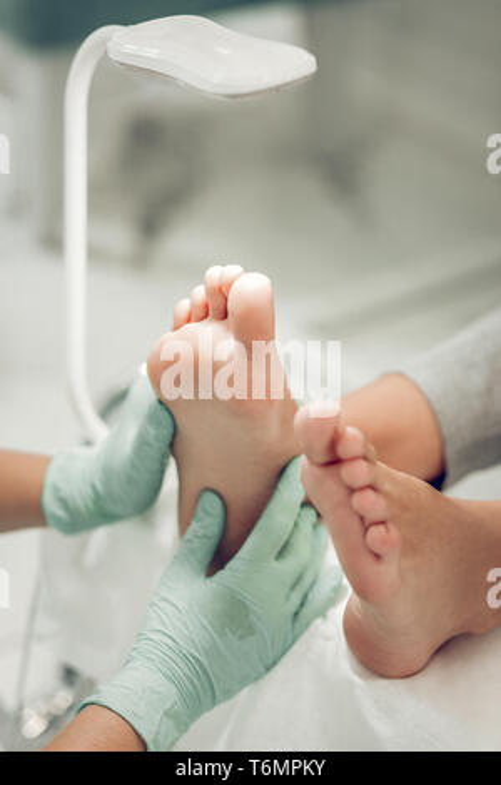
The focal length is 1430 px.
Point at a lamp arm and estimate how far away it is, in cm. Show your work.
Pixel: (80, 222)
Edges: (87, 433), (94, 32)
Size in the image = √((94 - 87)² + (433 - 32)²) = 401 px
Actual size ≈ 49.1 cm
Depth = focal length · actual size / size in the image = 1430 · 49.1 / 401 = 175.1 cm
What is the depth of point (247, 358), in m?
1.50
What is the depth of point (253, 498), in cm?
163.3
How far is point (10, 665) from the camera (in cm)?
196.1
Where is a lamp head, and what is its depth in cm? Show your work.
Pixel: (211, 57)
Edges: (111, 40), (314, 72)
Size in the image = √((314 - 111)² + (72 - 40)²) = 206 px
Actual size ≈ 21.1 cm
Depth = focal length · actual size / size in the image = 1430 · 21.1 / 206 = 146.5 cm
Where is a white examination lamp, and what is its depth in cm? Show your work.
Pixel: (186, 67)
Edges: (72, 401), (209, 20)
Size in the image = √((209 - 72)² + (401 - 20)²) = 405 px
Actual size ≈ 42.0 cm
Depth = focal length · actual size / size in the image = 1430 · 42.0 / 405 = 148.3 cm
